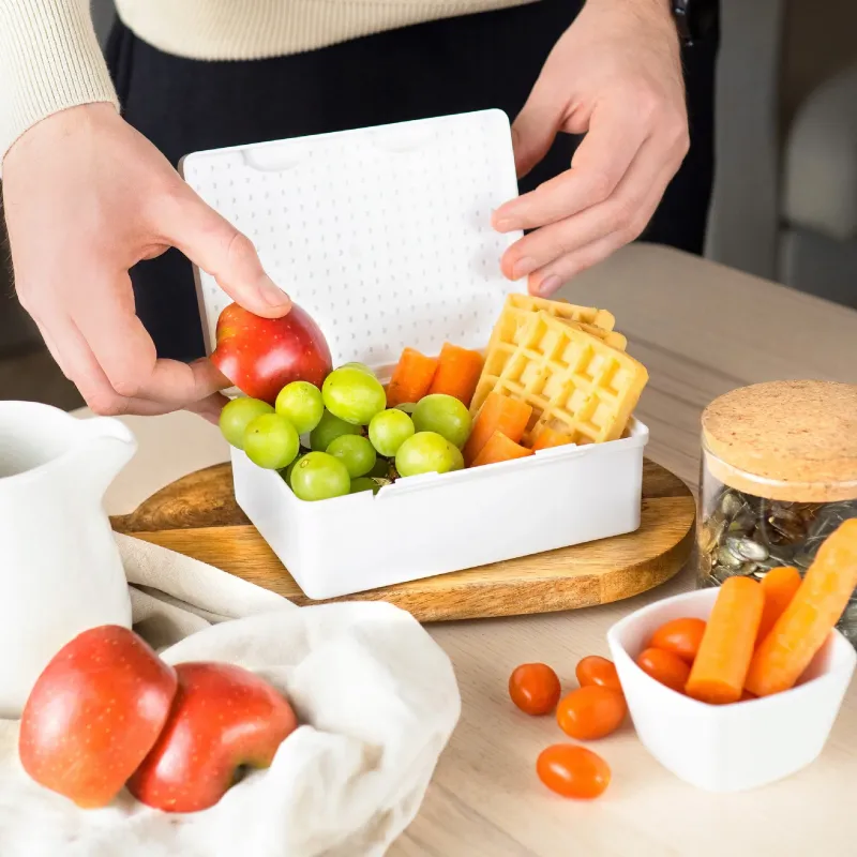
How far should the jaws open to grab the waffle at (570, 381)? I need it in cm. 7.1 centimeters
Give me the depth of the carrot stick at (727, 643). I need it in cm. 72.0 centimeters
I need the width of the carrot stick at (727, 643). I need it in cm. 2.0 centimeters
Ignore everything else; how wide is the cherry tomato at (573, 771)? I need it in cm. 2.0 centimeters
